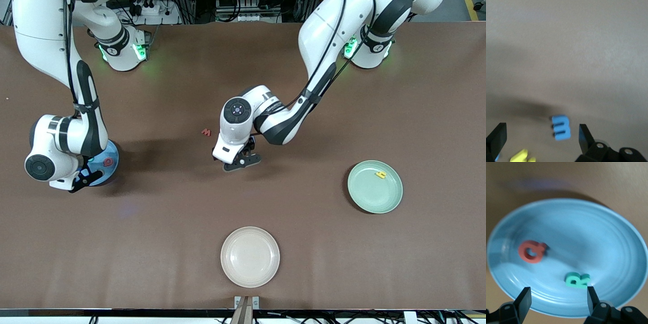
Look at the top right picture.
What's the distance from the claw tips to the yellow letter at pixel (522, 156)?
7.4cm
